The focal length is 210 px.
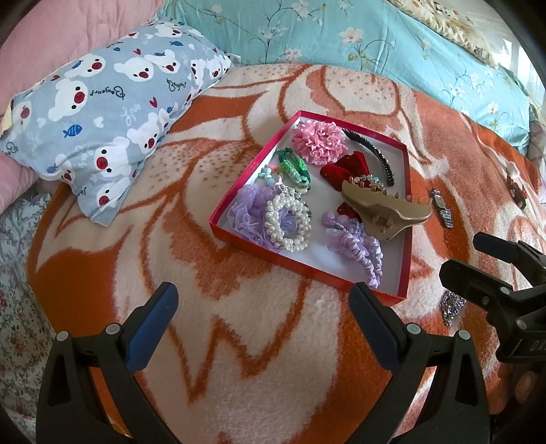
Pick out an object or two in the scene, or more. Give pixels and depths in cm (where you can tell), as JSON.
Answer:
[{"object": "bear-print pillow", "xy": [102, 113], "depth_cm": 20.9}, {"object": "pink scrunchie", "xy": [319, 139], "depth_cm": 28.4}, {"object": "pearl bracelet", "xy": [288, 222]}, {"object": "black comb clip", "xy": [377, 153], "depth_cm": 29.0}, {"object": "green band", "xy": [293, 166]}, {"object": "orange-and-white blanket", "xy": [212, 342], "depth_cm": 15.1}]

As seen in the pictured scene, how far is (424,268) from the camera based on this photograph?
0.195 m

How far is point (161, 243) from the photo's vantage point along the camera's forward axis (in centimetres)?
22.3

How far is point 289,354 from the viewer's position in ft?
0.470

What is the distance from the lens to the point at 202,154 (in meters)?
0.318

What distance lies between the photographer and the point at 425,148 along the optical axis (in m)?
0.341

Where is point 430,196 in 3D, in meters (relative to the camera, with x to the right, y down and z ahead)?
(0.284, -0.047, 0.272)

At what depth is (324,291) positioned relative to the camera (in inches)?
7.48

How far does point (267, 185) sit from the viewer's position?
264 millimetres

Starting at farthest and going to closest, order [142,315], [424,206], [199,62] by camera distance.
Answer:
[199,62]
[424,206]
[142,315]

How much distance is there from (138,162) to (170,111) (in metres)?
0.115

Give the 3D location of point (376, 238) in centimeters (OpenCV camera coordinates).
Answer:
(12.1, 1.5, 20.1)

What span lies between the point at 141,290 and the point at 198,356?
0.103 meters

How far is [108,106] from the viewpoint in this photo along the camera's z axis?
0.695ft

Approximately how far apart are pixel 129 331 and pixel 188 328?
0.361 feet

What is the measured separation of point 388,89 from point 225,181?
477 millimetres

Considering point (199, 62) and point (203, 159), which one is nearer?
point (203, 159)

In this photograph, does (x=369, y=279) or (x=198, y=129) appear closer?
(x=369, y=279)
